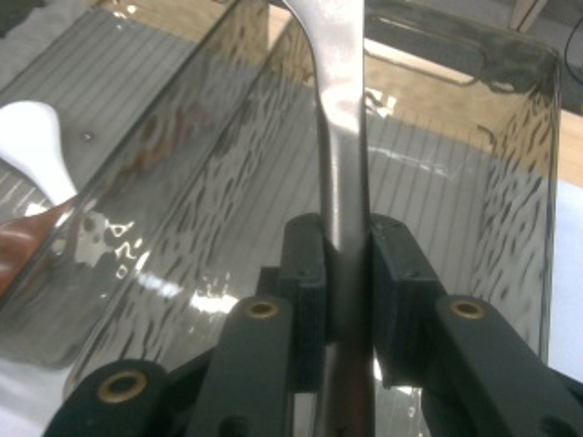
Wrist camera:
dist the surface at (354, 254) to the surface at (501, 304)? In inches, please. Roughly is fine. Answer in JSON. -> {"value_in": 5}
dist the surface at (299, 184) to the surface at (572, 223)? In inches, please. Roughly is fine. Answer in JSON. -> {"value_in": 7}
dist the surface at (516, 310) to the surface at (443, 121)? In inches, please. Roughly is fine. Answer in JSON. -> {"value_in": 6}
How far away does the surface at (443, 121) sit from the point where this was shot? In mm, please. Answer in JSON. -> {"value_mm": 286}
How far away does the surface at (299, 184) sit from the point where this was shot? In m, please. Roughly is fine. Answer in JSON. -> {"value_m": 0.26}
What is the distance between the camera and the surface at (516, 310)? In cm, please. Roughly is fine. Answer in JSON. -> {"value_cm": 17}
